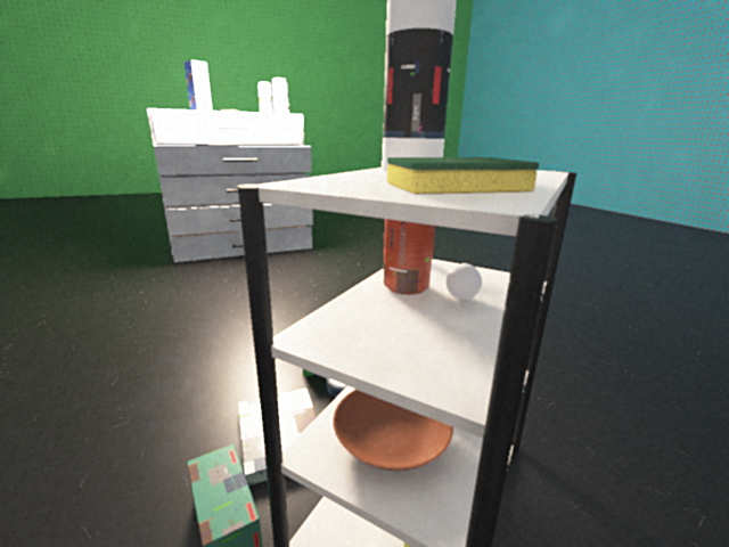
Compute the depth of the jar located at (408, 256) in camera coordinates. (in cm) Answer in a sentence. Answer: From the lens, the jar located at (408, 256) is about 47.2 cm away.
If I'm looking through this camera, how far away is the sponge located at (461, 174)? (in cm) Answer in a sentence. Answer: Seen from the camera, the sponge located at (461, 174) lies at a depth of 29.3 cm.
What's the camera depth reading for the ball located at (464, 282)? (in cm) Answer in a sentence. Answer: The ball located at (464, 282) is at a depth of 45.9 cm.
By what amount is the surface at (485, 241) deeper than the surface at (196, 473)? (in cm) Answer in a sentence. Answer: The depth gap between the surface at (196, 473) and the farther surface at (485, 241) is 147.8 cm.
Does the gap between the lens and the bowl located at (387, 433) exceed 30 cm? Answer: Yes.
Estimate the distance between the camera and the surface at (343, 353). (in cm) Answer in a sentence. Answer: The surface at (343, 353) lies at roughly 36.1 cm from the camera.
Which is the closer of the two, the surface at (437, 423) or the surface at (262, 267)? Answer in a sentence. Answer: Between the surface at (437, 423) and the surface at (262, 267), the one that comes first in depth is the surface at (262, 267).
